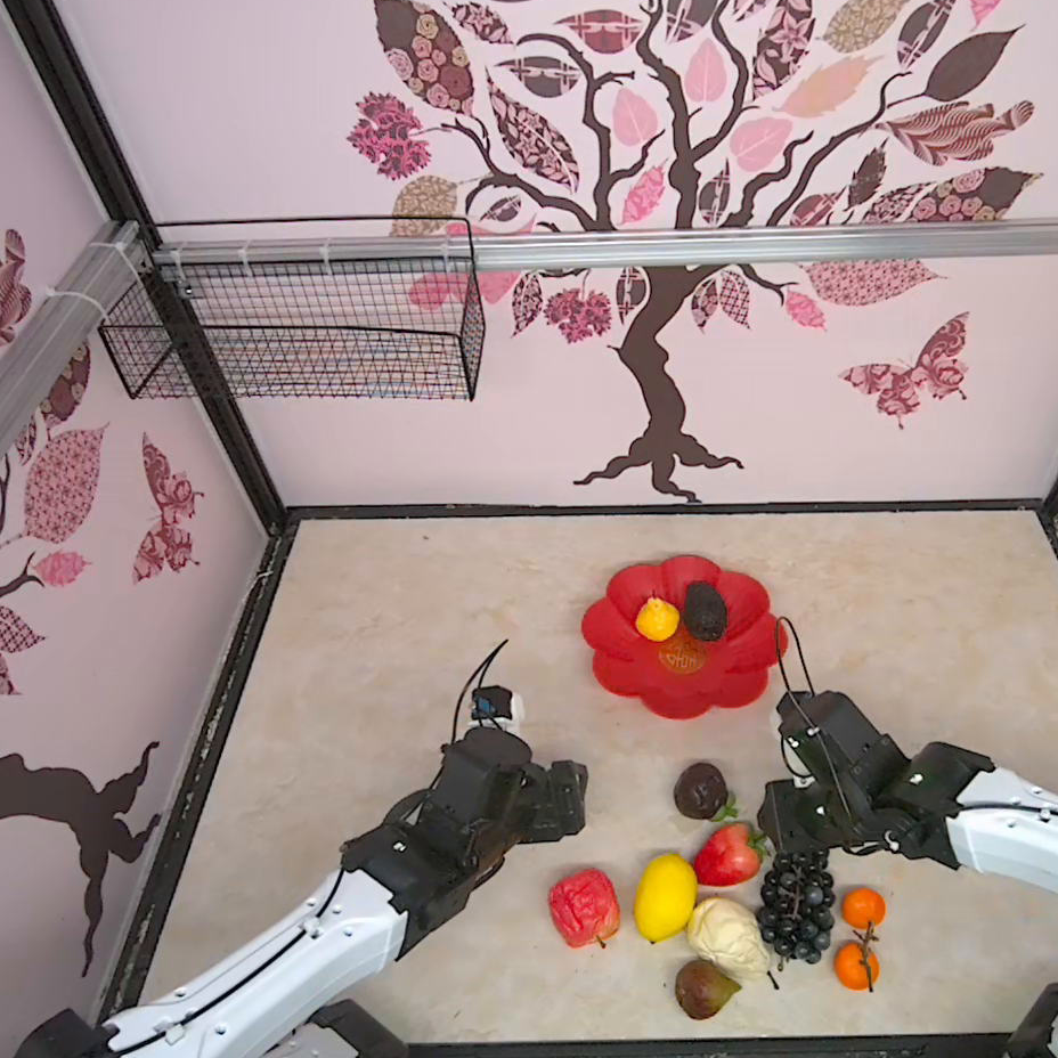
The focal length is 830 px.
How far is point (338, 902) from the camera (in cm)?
55.5
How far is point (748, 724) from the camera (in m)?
1.00
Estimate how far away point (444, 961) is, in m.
0.83
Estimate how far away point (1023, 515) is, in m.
1.25
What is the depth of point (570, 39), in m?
0.80
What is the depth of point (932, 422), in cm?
118.4
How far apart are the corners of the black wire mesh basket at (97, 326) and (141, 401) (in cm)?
8.2
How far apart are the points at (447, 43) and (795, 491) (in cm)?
74.2
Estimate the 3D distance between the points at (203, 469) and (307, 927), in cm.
77.9
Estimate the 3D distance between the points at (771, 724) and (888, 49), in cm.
73.0
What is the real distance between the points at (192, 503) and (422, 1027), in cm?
70.3
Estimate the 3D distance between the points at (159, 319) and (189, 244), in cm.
10.6
